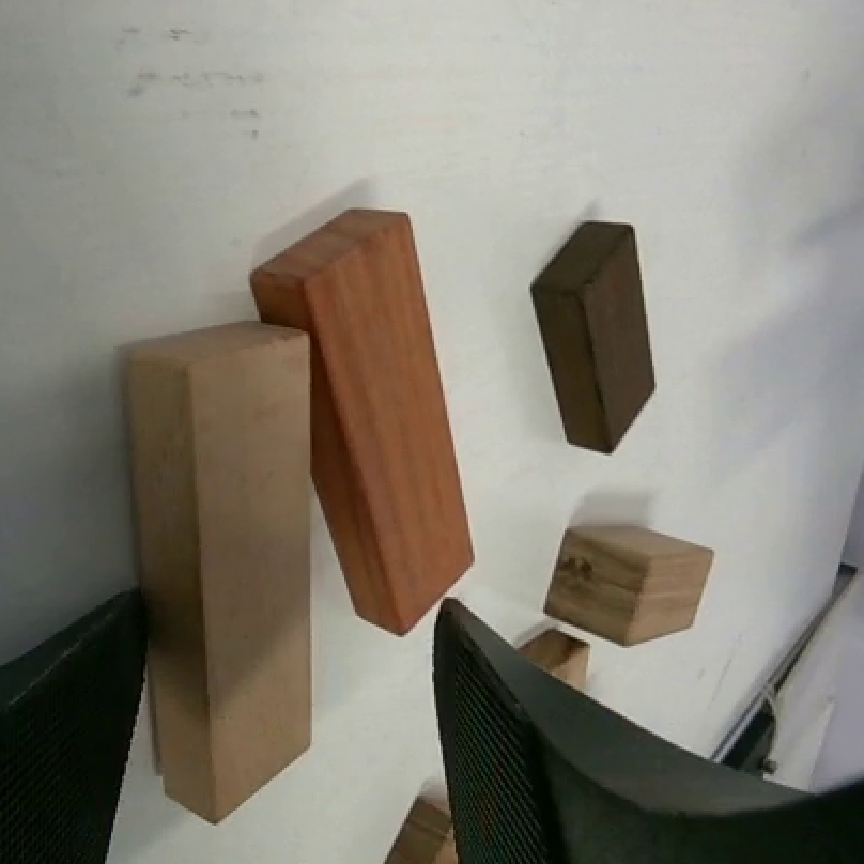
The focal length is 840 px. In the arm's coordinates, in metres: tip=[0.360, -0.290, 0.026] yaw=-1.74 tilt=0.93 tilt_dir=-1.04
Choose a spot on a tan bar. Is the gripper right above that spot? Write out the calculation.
Tan bar: at (214, 548)
Spot straight below the gripper: (261, 597)
Gap right in the image ~ -0.011 m
Gap up in the image ~ 0.012 m
Image right, in the arm's axes = (cos(yaw), sin(yaw)) = (cos(-1.74), sin(-1.74)) = (-0.168, -0.986)
Image up, in the arm's axes = (-sin(yaw), cos(yaw)) = (0.986, -0.168)
Move = gap right * image right + gap up * image up = -0.011 * (-0.168, -0.986) + 0.012 * (0.986, -0.168) = (0.014, 0.009) m
Goal = tip + move = (0.360, -0.290) + (0.014, 0.009) = (0.374, -0.281) m
Distance to move = sqrt(0.014**2 + 0.009**2) = 0.017 m
Lined up (within 0.02 m)? 0.017 < 0.02, so yes
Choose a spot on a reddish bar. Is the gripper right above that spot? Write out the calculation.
Reddish bar: at (373, 418)
Spot straight below the gripper: (261, 597)
Gap right in the image ~ 0.028 m
Gap up in the image ~ 0.029 m
Image right, in the arm's axes = (cos(yaw), sin(yaw)) = (cos(-1.74), sin(-1.74)) = (-0.168, -0.986)
Image up, in the arm's axes = (-sin(yaw), cos(yaw)) = (0.986, -0.168)
Move = gap right * image right + gap up * image up = 0.028 * (-0.168, -0.986) + 0.029 * (0.986, -0.168) = (0.024, -0.032) m
Goal = tip + move = (0.360, -0.290) + (0.024, -0.032) = (0.384, -0.322) m
Distance to move = sqrt(0.024**2 + (-0.032)**2) = 0.040 m
Lined up (within 0.02 m)? 0.040 >= 0.02, so no
